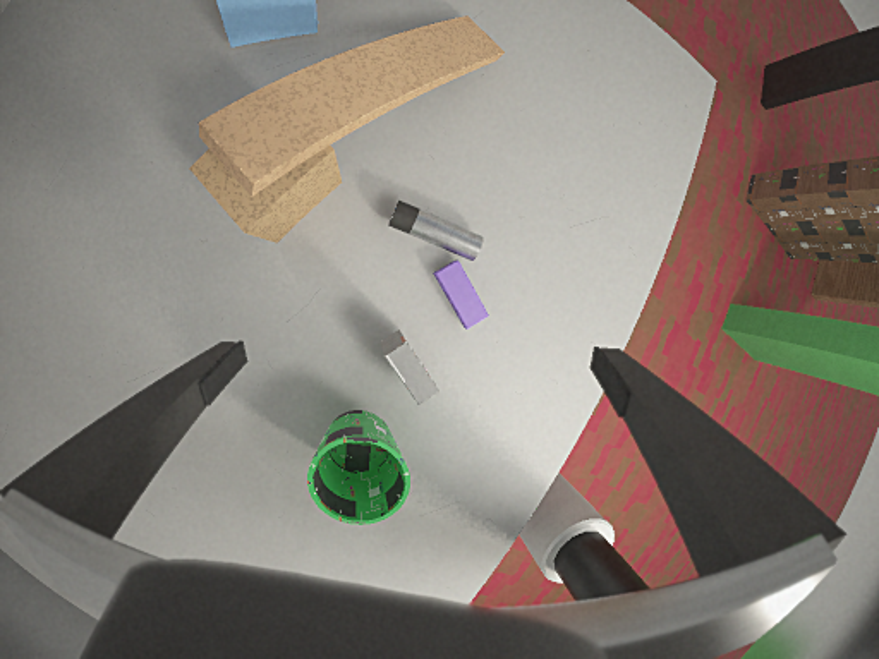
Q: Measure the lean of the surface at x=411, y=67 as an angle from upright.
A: 64 deg.
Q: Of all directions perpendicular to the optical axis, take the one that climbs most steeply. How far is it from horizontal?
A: 14 deg.
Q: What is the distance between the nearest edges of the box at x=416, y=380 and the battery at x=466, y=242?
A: 70 mm.
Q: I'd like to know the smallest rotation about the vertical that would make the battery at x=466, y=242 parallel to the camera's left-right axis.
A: 22 deg.
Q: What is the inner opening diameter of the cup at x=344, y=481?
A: 63 mm.
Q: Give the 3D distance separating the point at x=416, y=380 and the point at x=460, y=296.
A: 78 mm.
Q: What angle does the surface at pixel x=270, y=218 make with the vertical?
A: 1 deg.
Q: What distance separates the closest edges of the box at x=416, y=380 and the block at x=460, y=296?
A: 44 mm.
